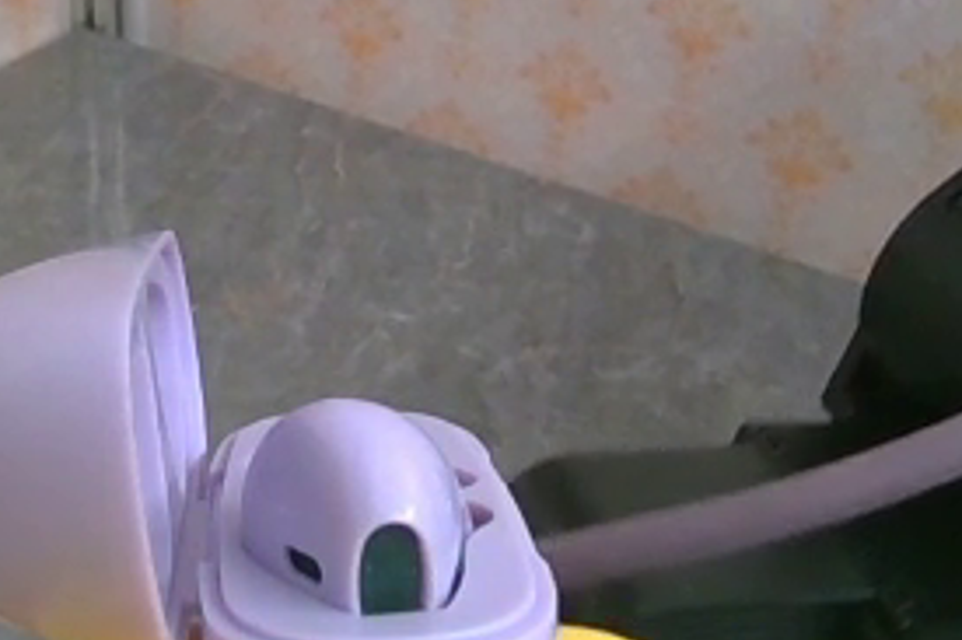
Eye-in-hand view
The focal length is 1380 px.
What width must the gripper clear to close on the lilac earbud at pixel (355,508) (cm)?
1.3
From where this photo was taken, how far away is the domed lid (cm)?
7.0
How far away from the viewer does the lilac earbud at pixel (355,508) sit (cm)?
7.2
